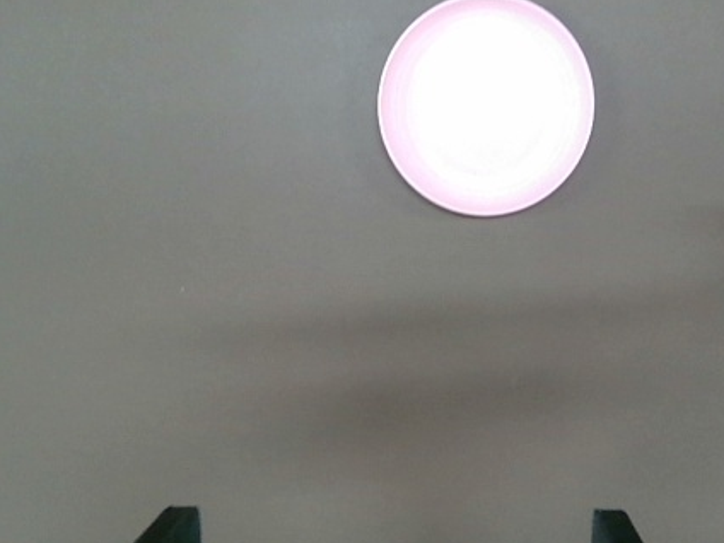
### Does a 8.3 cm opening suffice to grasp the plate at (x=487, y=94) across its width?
no

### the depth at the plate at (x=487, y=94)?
It's roughly 61.5 cm from the lens.

